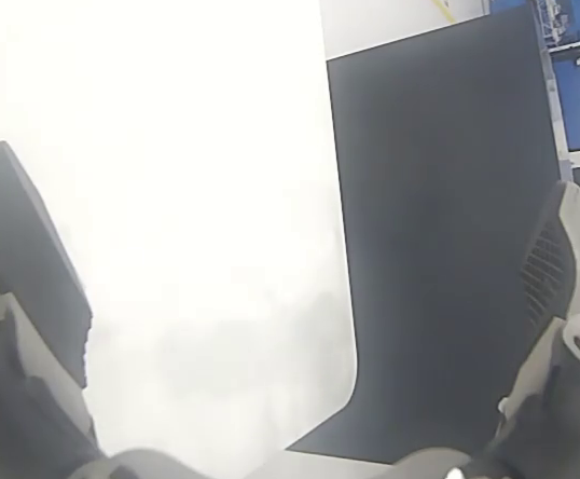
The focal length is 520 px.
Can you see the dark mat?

Yes

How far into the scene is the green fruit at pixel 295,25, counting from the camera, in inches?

Not in view

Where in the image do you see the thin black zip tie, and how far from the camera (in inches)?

Not visible

